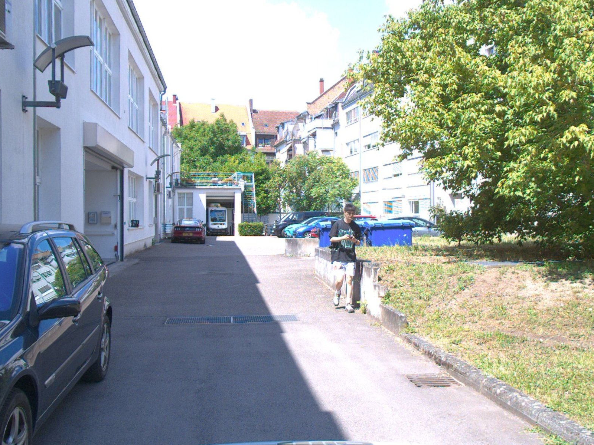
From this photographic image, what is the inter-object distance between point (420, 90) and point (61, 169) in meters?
7.76

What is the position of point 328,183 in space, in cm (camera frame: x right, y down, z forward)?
(294, -358, 5663)

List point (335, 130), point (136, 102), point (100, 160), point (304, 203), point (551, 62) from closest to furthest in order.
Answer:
point (551, 62) → point (100, 160) → point (136, 102) → point (304, 203) → point (335, 130)

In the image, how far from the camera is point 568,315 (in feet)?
24.1

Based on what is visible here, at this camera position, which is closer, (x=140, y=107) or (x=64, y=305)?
(x=64, y=305)

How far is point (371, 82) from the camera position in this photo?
474 inches

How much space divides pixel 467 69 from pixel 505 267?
3173mm

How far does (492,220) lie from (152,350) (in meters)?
7.76

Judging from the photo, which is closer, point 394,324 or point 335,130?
point 394,324

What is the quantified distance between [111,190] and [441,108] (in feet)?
45.1

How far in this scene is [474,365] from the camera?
6.08 m

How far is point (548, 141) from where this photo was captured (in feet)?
26.1

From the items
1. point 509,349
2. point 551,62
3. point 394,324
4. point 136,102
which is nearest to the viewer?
point 509,349

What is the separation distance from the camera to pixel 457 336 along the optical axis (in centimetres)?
737

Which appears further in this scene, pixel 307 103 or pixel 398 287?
pixel 307 103

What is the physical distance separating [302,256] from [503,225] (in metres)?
10.9

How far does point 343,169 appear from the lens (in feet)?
192

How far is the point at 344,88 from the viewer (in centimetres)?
1205

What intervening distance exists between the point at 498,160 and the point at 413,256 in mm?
2411

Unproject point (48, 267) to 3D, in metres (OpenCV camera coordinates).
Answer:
(-1.92, 0.33, 4.63)

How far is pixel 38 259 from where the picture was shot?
4.41 meters

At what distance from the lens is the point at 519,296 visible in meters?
8.21

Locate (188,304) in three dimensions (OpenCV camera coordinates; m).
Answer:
(-2.05, 1.46, 11.24)
